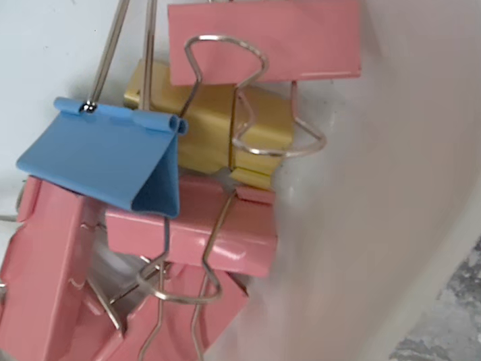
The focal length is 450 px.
Does the blue clip at (105, 152) fit in 0.01 meters of space side to side?
no
How far does the blue clip at (105, 152) extend at its longest in m? A rough figure will do. Reply in plain English.
Maybe 0.04 meters.
dist the blue clip at (105, 152) to the pink clip at (29, 326) in m? A rough figure will do. Reply in plain English.
0.06 meters
distance camera the pink clip at (29, 326)
Give it in m. A rough figure will do. Reply in plain English.
0.14 meters.
